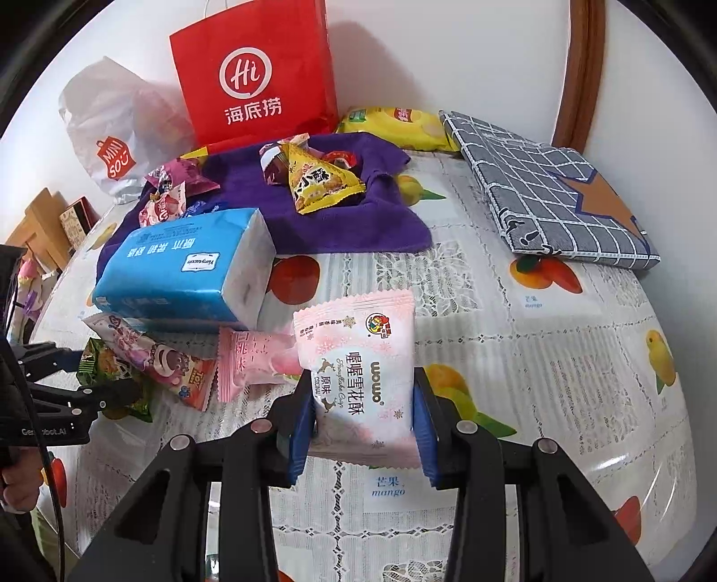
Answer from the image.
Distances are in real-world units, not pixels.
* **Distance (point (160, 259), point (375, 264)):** 0.17 m
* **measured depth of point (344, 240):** 0.23 m
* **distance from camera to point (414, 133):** 0.35 m
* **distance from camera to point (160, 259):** 0.16 m
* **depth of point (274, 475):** 0.06 m
